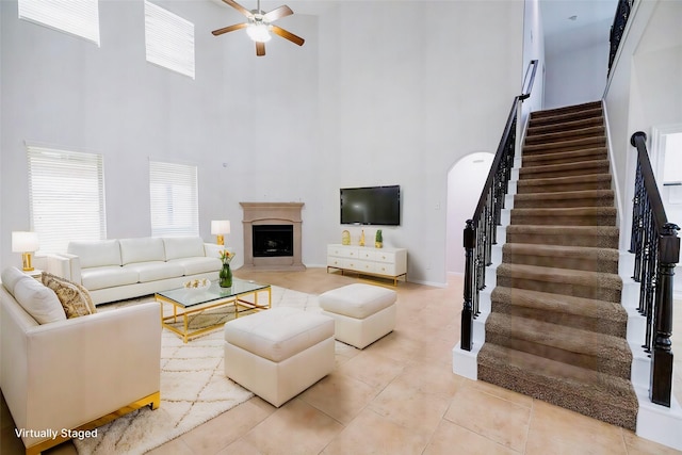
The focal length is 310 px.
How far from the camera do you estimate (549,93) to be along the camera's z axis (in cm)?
808

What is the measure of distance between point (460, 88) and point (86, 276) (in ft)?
19.3

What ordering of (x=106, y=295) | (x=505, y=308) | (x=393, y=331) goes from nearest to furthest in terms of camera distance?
(x=505, y=308)
(x=393, y=331)
(x=106, y=295)

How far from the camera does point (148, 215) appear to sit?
5.26m

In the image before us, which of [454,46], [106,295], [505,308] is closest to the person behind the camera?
[505,308]

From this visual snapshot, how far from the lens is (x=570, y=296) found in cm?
245

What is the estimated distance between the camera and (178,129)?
5.54 meters

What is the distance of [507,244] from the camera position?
2971 millimetres

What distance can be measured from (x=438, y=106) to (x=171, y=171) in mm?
4827

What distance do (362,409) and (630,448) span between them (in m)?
1.44

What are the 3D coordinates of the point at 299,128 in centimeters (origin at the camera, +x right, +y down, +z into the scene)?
(-89, -214, 664)

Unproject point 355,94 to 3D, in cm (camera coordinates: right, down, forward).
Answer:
(29, -265, 611)

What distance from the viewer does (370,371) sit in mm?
2424

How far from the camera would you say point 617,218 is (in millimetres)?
2934

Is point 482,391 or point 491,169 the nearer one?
point 482,391

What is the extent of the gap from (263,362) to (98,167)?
461 cm

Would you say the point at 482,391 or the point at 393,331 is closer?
the point at 482,391

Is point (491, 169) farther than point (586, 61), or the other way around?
point (586, 61)

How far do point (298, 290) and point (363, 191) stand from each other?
2345mm

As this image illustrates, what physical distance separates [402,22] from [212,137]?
409cm

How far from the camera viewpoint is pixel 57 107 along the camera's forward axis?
4.28 metres

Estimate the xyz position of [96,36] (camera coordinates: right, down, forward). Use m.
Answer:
(-3.71, -2.89, 4.66)

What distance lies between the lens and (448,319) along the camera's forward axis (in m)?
3.62
